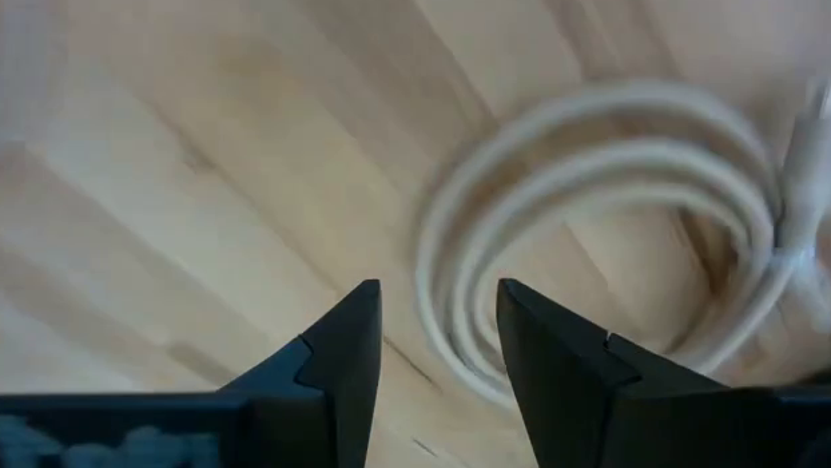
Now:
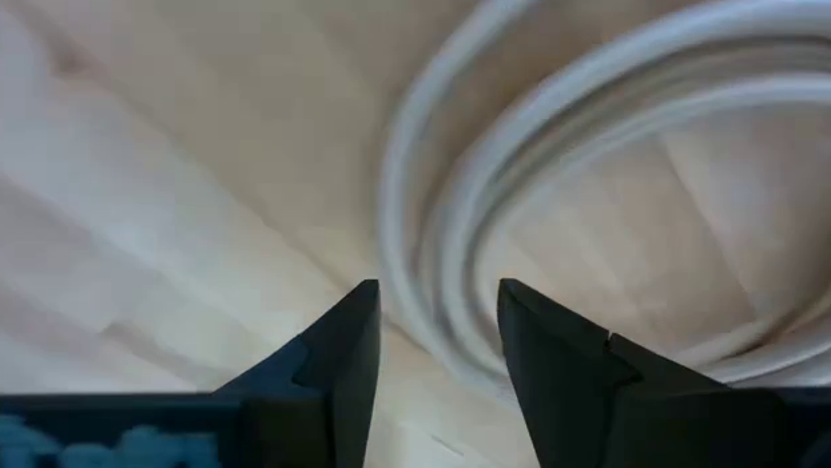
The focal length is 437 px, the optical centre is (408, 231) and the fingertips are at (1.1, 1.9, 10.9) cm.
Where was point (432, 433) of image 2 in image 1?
[412, 436]
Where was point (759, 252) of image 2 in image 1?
[640, 295]
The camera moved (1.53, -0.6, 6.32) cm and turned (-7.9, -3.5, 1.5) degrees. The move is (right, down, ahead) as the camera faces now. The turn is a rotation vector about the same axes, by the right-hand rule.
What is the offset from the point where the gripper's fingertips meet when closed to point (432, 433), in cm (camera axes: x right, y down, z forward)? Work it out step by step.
In image 1: (412, 436)
Lens distortion: small
Corrected for the turn = (412, 436) rotated by (7.9, 3.5, -1.5) degrees = (442, 366)
Parallax in y = 366 - 433 = -67 px
Pixels from centre = 366 - 231 = 135 px
Depth = (focal length * move down - pixels from centre * move ahead) / parallax = (437 * (-0.6) - 135 * 6.32) / (-67) = (-262.2 - 853.2) / (-67) = -1115.4 / (-67) = 16.6 cm
Right of the camera = (x - centre x) * depth / focal length = (432 - 408) * 16.6 / 437 = 0.9 cm
Down from the camera = (y - centre y) * depth / focal length = (433 - 231) * 16.6 / 437 = 7.7 cm
Offset = (right, down, depth) - fingertips = (0.9, 7.7, 16.6) - (1.1, 1.9, 10.9) = (-0.2, 5.8, 5.7) cm
Between the fingers? no
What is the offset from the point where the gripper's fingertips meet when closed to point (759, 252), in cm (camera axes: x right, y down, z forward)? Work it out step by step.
In image 1: (640, 295)
Lens distortion: small
Corrected for the turn = (640, 295) rotated by (7.9, 3.5, -1.5) degrees = (674, 229)
Parallax in x = 674 - 759 = -85 px
Pixels from centre = 674 - 408 = 266 px
Depth = (focal length * move right - pixels from centre * move ahead) / parallax = (437 * 1.53 - 266 * 6.32) / (-85) = (668.61 - 1681.12) / (-85) = -1012.51 / (-85) = 11.9 cm
Right of the camera = (x - centre x) * depth / focal length = (759 - 408) * 11.9 / 437 = 9.6 cm
Down from the camera = (y - centre y) * depth / focal length = (252 - 231) * 11.9 / 437 = 0.6 cm
Offset = (right, down, depth) - fingertips = (9.6, 0.6, 11.9) - (1.1, 1.9, 10.9) = (8.5, -1.3, 1.0) cm
Between the fingers? no
